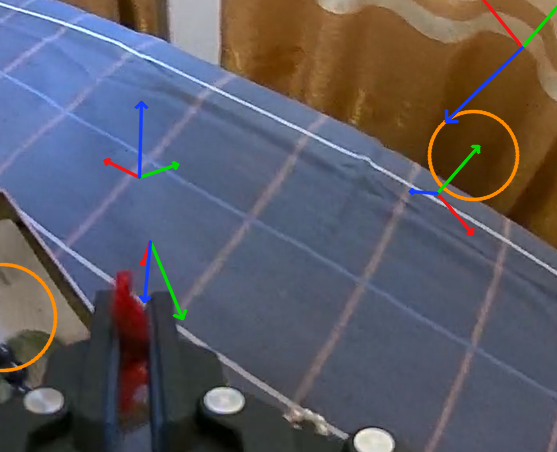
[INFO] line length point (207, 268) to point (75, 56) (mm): 251
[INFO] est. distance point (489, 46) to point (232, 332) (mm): 576
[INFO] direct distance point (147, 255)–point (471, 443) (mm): 246
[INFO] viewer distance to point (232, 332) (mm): 290
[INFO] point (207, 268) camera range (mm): 310
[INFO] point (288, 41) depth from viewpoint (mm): 765
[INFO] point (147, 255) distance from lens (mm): 309
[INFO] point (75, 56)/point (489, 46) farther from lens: point (489, 46)
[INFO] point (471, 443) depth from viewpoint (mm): 267
